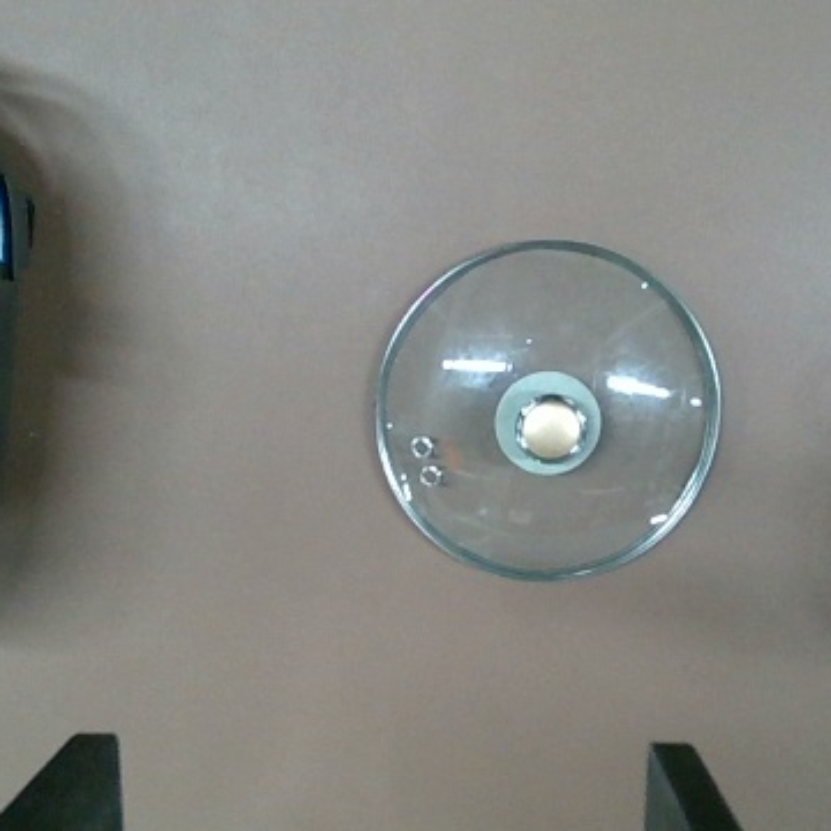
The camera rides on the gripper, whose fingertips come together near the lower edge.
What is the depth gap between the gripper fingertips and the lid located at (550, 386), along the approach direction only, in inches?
About 17 inches.
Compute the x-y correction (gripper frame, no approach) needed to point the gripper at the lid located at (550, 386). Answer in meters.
Aligning the claw with the lid located at (550, 386) in the gripper frame takes 0.08 meters to the right and 0.07 meters up.
